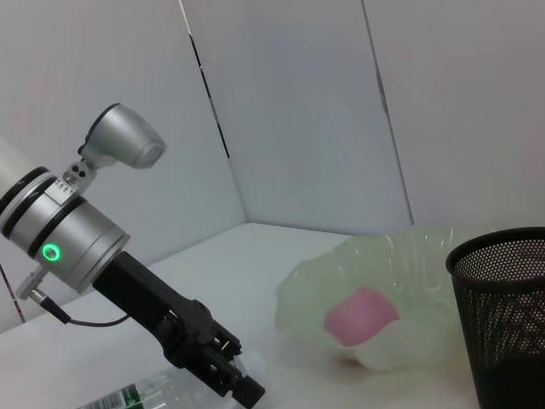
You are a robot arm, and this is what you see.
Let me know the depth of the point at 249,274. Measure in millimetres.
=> Maybe 769 millimetres.
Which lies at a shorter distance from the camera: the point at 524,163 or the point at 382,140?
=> The nearer one is the point at 524,163.
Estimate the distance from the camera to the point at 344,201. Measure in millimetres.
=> Its depth is about 785 millimetres.
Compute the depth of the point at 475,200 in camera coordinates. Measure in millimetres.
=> I'd estimate 598 millimetres.
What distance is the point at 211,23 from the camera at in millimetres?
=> The depth is 884 millimetres.
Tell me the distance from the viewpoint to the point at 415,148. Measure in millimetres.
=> Around 638 millimetres.
